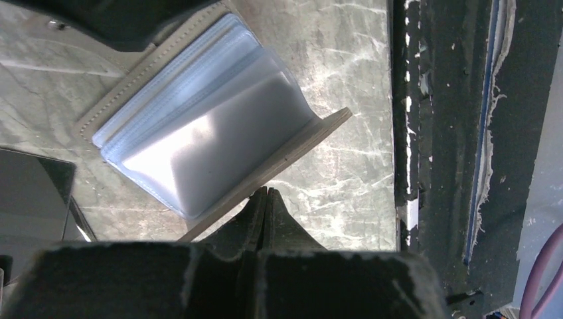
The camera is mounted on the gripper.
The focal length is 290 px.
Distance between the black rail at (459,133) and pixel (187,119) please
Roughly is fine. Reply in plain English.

Just about 19cm.

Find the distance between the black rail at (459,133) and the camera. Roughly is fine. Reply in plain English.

About 21cm from the camera.

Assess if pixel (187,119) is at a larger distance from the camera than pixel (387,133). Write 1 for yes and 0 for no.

0

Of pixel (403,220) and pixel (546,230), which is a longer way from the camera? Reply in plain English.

My answer is pixel (546,230).

